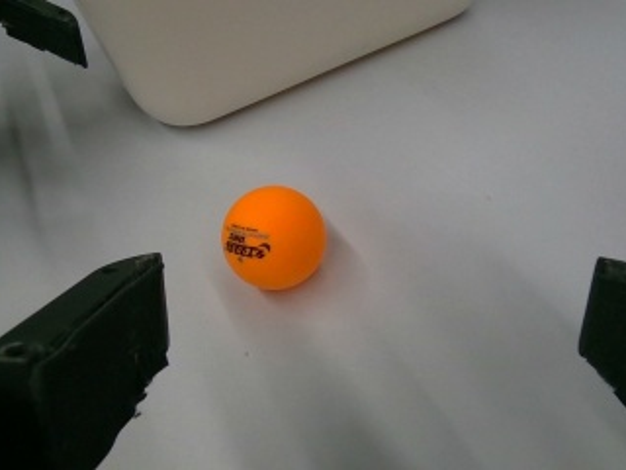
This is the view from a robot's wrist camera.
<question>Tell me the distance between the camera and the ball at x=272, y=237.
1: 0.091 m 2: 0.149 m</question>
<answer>2</answer>
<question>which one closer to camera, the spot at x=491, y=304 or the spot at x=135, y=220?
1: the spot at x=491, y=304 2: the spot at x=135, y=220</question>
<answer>1</answer>
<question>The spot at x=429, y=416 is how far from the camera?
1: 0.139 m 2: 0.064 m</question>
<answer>1</answer>
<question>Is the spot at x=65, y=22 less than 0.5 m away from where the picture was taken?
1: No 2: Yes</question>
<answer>2</answer>
